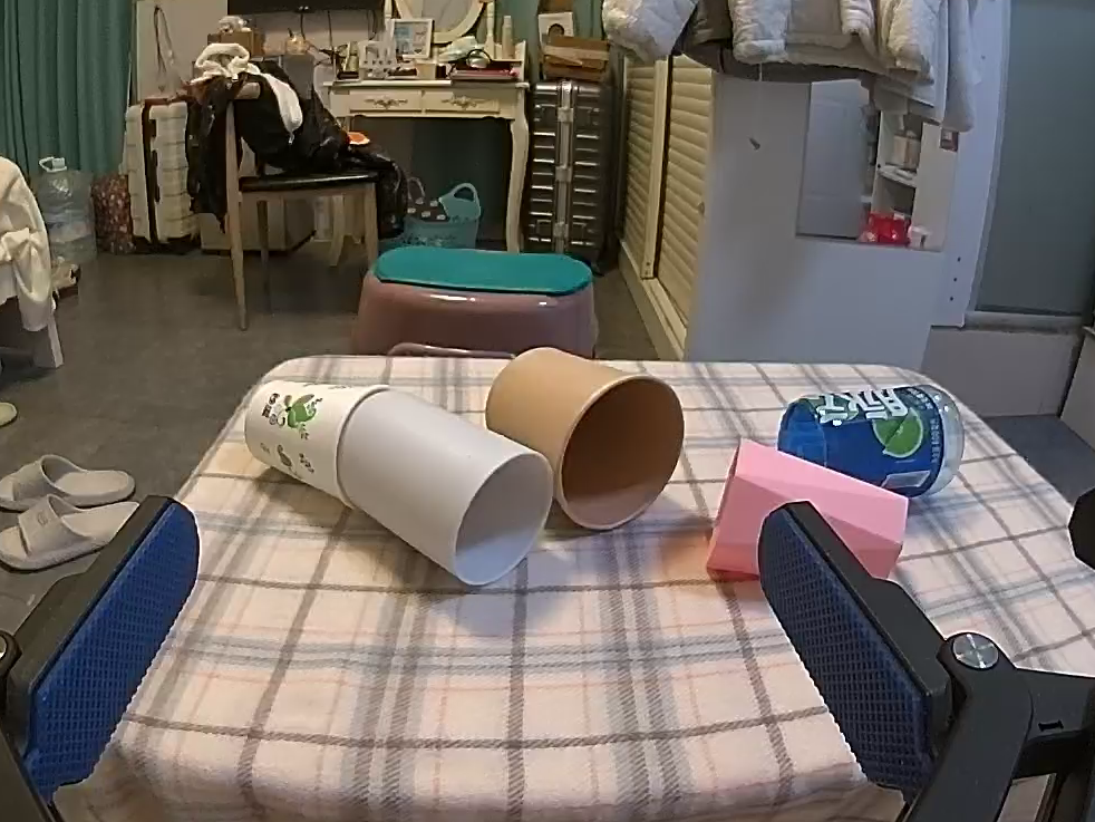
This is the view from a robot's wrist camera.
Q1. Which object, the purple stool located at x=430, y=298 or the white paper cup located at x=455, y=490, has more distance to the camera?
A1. The purple stool

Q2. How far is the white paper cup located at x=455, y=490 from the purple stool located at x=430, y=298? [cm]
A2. 60.9 cm

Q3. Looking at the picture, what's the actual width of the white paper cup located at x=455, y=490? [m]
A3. 0.066 m

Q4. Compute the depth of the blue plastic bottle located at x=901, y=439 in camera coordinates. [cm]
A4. 34.2 cm

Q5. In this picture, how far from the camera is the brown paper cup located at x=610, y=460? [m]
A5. 0.402 m

